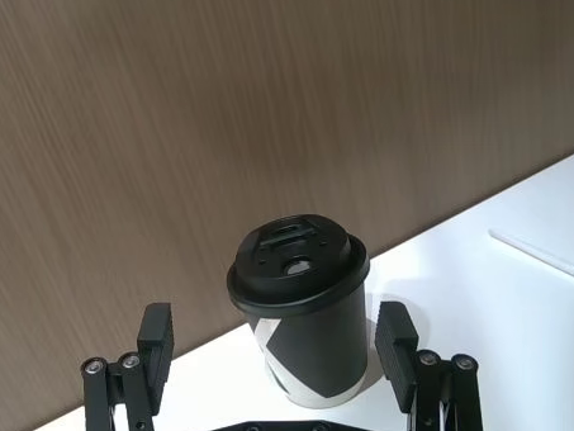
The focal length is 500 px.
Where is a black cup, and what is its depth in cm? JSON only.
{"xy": [297, 276], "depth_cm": 28.0}
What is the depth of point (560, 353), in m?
0.319
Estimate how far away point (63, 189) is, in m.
0.340
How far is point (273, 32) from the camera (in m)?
0.369
